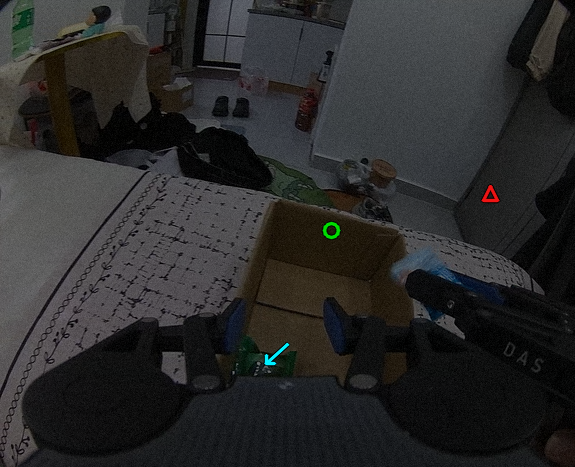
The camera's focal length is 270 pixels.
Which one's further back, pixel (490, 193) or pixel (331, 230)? Farther: pixel (490, 193)
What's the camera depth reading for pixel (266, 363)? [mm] 226 millimeters from the camera.
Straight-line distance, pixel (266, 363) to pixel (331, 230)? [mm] About 161 millimeters.
